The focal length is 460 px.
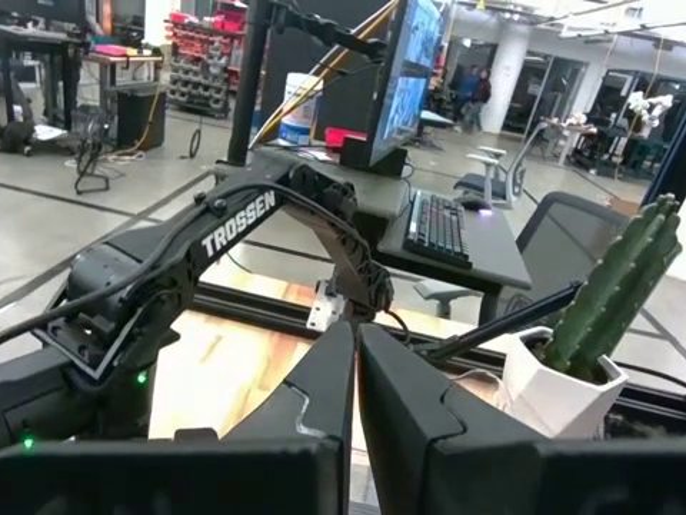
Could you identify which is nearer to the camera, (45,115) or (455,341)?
(455,341)

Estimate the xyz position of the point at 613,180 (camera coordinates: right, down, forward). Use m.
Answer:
(2.639, -0.747, 4.685)

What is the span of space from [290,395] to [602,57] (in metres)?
5.291

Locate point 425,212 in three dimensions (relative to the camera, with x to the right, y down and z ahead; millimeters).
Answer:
(213, -118, 1232)

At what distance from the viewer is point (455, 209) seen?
1.332 meters

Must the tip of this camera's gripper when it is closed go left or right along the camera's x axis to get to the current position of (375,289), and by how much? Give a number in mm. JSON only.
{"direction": "right", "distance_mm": 47}

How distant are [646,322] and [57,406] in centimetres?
339.5

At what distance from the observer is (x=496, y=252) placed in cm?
113.8

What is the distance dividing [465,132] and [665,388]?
4357 mm

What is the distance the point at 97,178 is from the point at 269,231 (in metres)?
1.429

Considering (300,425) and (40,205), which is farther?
(40,205)

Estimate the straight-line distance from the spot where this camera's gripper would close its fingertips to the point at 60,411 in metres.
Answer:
0.264

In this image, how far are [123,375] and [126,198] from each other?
3.277m

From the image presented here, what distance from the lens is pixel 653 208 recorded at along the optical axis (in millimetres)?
537

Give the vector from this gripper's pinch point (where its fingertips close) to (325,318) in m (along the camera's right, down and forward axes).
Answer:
(-0.035, 0.086, 0.702)

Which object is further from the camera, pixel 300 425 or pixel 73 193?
pixel 73 193

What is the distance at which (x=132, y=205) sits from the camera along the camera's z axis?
3148 mm

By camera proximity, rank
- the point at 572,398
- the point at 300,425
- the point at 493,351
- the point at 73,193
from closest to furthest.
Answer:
the point at 300,425 → the point at 572,398 → the point at 493,351 → the point at 73,193

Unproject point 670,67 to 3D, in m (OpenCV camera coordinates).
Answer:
(2.923, -1.693, 4.317)

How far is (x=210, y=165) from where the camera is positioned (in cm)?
424.9

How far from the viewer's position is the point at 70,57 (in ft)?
11.187

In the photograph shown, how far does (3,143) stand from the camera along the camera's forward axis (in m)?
3.465

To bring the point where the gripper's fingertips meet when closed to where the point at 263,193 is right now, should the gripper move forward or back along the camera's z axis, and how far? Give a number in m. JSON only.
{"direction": "forward", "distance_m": 0.307}

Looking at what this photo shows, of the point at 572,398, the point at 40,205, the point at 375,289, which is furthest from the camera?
the point at 40,205

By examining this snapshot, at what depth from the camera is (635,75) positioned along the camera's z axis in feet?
14.452

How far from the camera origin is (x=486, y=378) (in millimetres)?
781

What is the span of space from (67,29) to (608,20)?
456.7cm
